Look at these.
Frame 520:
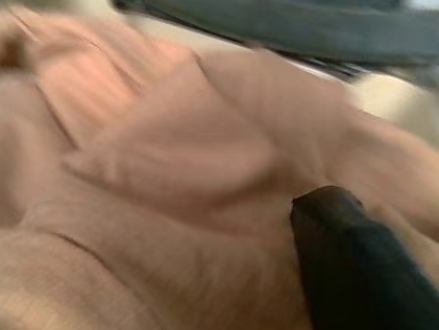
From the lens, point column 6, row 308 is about 6 cm away.
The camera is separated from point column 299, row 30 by 48 cm.
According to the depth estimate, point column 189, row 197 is 9 cm from the camera.
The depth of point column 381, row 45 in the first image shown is 46 cm.
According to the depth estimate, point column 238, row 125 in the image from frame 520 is 11 cm from the camera.
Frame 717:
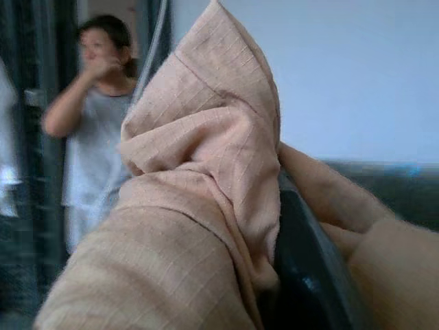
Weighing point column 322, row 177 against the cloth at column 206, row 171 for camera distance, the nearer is the cloth at column 206, row 171.
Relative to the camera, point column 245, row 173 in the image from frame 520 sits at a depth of 10 cm.
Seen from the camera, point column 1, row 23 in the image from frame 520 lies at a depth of 15 cm.
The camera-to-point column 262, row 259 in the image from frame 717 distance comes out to 6 cm.
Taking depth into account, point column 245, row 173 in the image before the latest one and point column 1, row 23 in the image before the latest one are 11 cm apart.
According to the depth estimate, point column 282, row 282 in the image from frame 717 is 6 cm from the camera.
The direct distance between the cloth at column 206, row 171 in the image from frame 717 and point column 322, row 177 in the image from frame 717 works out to 4 cm.
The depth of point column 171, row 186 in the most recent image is 7 cm.
